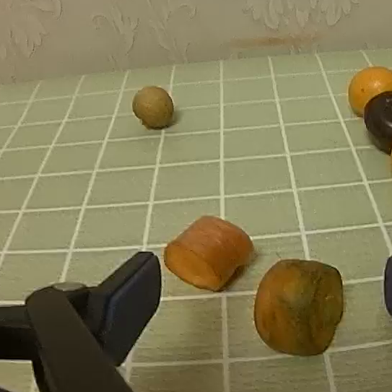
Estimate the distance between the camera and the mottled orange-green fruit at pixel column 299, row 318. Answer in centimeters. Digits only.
18.1

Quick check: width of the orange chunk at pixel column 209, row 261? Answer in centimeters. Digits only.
3.2

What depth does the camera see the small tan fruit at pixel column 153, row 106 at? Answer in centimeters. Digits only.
33.3

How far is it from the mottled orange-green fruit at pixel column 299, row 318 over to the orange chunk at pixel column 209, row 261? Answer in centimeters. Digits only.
4.7

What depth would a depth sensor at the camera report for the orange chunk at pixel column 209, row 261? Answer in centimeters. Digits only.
21.0

